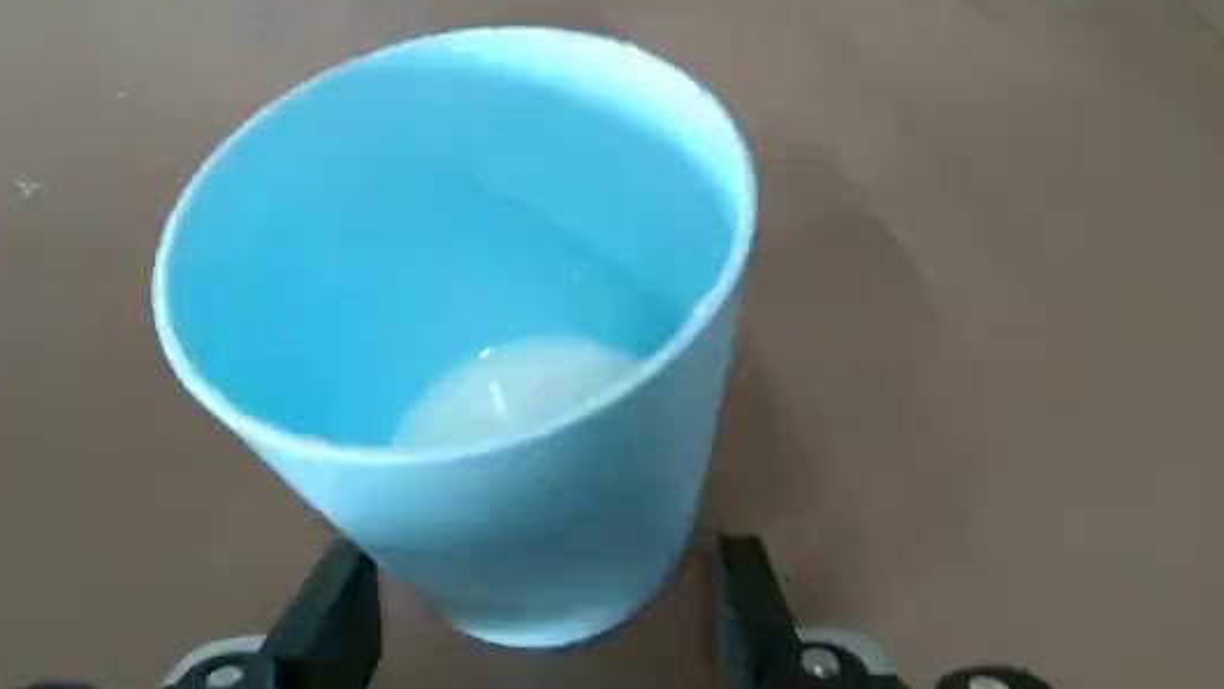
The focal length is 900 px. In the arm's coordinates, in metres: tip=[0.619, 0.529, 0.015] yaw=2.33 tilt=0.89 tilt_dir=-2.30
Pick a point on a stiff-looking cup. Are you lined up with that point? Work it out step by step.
Stiff-looking cup: at (532, 506)
Going straight down, the gripper lands at: (563, 594)
Gap right in the picture: about 0.006 m (measured in the arm's xy plane; from this camera angle, the point appears left of the landing spot)
Gap up in the picture: about -0.020 m (measured in the arm's xy plane; from this camera angle, the point appears above the landing spot)
Picture right, in the arm's axes = (cos(yaw), sin(yaw)) = (cos(2.33), sin(2.33)) = (-0.688, 0.725)
Picture up, in the arm's axes = (-sin(yaw), cos(yaw)) = (-0.725, -0.688)
Move = gap right * picture right + gap up * picture up = 0.006 * (-0.688, 0.725) + (-0.020) * (-0.725, -0.688) = (0.010, 0.018) m
Target = tip + move = (0.619, 0.529) + (0.010, 0.018) = (0.629, 0.547) m
Length of the move = sqrt(0.010^2 + 0.018^2) = 0.021 m
Lined up (within 0.02 m)? 0.021 >= 0.02, so no
